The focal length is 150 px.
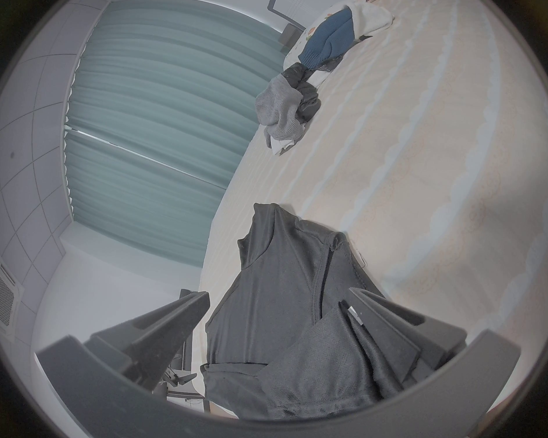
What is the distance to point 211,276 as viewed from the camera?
0.746 meters

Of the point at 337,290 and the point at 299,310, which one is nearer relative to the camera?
the point at 337,290

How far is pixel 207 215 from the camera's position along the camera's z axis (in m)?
1.921

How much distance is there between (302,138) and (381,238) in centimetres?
28.7

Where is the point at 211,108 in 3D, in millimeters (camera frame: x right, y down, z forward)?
(-606, -1075, 1198)

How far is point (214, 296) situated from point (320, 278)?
0.584m

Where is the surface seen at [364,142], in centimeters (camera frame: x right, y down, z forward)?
(11.4, -9.5, 15.9)

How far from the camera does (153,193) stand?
5.196 ft

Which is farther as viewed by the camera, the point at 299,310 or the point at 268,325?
the point at 268,325

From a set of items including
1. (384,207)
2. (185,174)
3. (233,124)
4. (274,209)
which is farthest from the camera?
(185,174)

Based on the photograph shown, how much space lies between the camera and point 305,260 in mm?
175

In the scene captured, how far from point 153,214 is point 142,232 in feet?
1.449

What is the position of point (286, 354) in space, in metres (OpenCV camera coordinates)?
(0.016, 0.172, 0.152)

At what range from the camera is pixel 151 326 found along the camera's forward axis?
0.136 ft

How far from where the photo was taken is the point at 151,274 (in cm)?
188.5

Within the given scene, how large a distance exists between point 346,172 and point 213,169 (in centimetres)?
166.4

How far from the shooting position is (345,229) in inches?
6.10

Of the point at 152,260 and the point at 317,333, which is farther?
the point at 152,260

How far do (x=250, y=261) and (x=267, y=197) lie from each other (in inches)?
6.65

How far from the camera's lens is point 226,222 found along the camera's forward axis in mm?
823

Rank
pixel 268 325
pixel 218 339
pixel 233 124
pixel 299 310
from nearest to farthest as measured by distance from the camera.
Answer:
1. pixel 299 310
2. pixel 268 325
3. pixel 218 339
4. pixel 233 124

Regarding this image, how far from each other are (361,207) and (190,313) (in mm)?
169

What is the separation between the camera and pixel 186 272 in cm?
226.5
